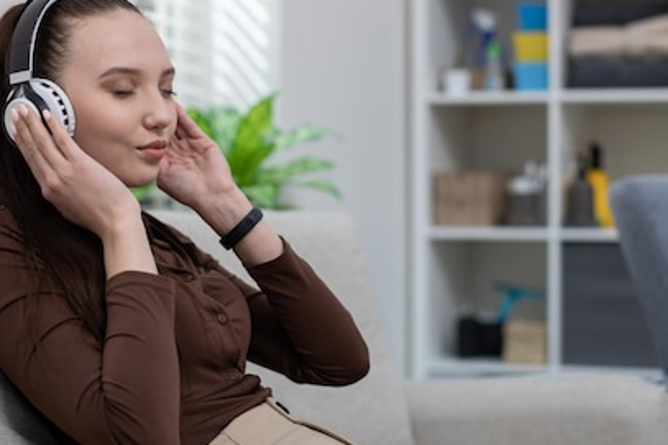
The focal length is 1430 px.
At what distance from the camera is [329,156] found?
12.6 feet

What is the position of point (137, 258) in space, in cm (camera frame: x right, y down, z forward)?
(-20, 4, 150)

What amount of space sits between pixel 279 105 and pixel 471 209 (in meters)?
1.03

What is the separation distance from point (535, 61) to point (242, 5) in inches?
45.0

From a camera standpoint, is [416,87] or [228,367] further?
[416,87]

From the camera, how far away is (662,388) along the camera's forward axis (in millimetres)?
2394

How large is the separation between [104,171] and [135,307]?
169mm

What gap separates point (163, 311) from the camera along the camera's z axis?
1474mm

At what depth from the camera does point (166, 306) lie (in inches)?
58.4

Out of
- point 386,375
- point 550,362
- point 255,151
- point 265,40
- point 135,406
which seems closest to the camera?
point 135,406

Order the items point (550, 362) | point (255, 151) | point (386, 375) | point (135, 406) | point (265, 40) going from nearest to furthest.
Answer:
point (135, 406)
point (386, 375)
point (255, 151)
point (265, 40)
point (550, 362)

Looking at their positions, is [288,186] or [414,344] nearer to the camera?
[288,186]

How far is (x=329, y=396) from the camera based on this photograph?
7.35ft

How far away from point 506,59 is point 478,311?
2.80 feet

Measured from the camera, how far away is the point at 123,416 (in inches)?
55.2

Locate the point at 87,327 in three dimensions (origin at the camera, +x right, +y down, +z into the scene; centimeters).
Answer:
(-26, 11, 150)

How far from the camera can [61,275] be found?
151 centimetres

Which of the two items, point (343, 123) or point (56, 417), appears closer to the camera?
point (56, 417)

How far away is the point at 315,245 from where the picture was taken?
2.33 metres

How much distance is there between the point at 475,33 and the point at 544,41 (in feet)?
0.93

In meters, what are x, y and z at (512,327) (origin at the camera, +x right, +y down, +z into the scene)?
(0.55, 0.32, 4.41)

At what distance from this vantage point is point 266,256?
1.75 m

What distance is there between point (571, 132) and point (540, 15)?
38cm
